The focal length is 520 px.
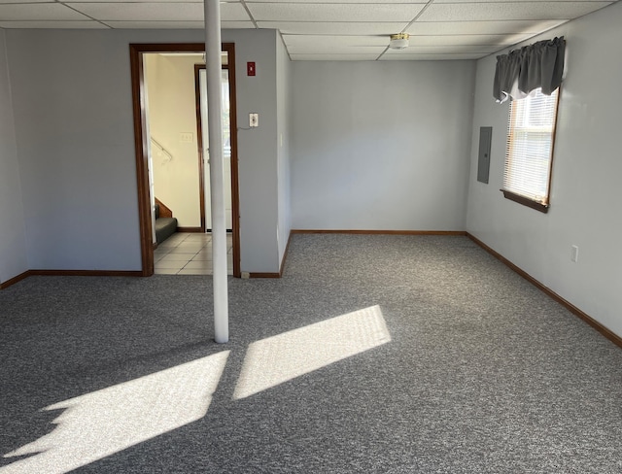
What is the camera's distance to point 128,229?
4.71 meters

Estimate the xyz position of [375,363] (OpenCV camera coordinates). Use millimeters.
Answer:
(378, 743, 3041)

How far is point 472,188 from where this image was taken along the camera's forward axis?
20.9ft

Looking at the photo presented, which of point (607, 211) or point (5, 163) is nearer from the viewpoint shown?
point (607, 211)

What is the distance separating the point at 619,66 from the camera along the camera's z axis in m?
3.37

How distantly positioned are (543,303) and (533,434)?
1.99 metres

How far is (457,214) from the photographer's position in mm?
6637

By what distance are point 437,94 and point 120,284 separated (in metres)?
4.27

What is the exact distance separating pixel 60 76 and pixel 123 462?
357 cm

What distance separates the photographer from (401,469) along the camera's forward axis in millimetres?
2096

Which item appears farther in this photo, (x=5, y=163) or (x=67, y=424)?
(x=5, y=163)

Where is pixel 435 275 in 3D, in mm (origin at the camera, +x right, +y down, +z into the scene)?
(1173, 361, 4879)

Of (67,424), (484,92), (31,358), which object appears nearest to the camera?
(67,424)

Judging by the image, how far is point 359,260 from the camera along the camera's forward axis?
541 cm

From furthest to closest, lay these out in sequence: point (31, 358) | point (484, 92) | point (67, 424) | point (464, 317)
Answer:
1. point (484, 92)
2. point (464, 317)
3. point (31, 358)
4. point (67, 424)

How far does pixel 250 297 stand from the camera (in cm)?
421

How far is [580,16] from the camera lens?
379 cm

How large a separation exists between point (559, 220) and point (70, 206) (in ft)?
13.7

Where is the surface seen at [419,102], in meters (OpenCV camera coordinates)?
(1.33, -1.65, 6.38)

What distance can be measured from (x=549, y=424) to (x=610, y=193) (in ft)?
5.88

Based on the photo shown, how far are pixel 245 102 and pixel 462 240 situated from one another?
3310 millimetres

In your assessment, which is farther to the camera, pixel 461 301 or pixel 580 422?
pixel 461 301

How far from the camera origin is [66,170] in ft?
15.1
